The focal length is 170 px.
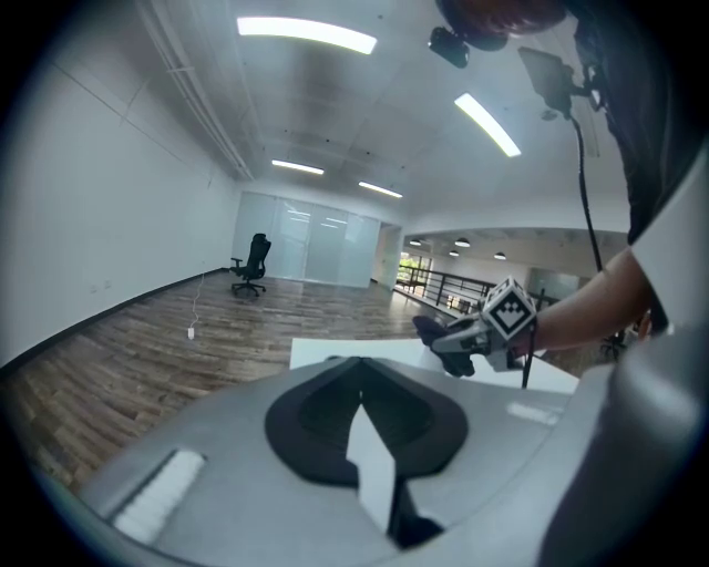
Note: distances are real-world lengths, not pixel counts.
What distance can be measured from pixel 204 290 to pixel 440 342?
10.889 feet

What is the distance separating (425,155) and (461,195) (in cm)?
124.4

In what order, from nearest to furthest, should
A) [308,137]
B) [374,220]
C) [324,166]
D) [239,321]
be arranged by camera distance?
[239,321]
[308,137]
[324,166]
[374,220]

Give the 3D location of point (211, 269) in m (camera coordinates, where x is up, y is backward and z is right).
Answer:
(0.184, -3.106, -3.245)

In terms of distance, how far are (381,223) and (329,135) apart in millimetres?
2897

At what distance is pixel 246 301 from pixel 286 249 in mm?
2205

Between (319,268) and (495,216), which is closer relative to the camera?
(495,216)

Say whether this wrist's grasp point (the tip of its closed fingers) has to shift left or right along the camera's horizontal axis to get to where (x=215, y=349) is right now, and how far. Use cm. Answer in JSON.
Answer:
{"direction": "left", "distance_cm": 125.2}

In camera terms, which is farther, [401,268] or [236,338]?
[401,268]

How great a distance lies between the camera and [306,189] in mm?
4141

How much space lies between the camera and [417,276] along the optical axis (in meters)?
4.810

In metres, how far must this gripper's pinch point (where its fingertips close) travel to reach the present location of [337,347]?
0.386

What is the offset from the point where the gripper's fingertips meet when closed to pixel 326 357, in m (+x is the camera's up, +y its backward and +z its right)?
(-0.151, -0.292, -0.080)

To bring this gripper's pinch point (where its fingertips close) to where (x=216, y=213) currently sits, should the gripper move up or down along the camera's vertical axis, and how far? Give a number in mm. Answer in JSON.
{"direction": "up", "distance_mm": 1470}

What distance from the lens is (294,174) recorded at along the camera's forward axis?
395.6cm

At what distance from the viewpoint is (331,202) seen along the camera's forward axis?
4.401 metres

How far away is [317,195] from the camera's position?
4256 millimetres

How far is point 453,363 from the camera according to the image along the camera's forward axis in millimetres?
274

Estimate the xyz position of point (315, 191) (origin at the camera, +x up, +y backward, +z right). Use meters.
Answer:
(2.381, -4.217, -1.072)

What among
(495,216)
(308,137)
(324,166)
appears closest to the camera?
(495,216)

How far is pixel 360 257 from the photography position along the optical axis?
4913 mm

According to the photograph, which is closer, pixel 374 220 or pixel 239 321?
pixel 239 321

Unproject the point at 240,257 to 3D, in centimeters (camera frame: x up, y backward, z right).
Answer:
(53.3, -387.4, -296.6)

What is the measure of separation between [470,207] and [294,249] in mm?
4430

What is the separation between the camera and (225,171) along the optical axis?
2.816 meters

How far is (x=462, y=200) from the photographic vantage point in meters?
3.320

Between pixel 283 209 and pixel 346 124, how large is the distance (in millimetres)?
2553
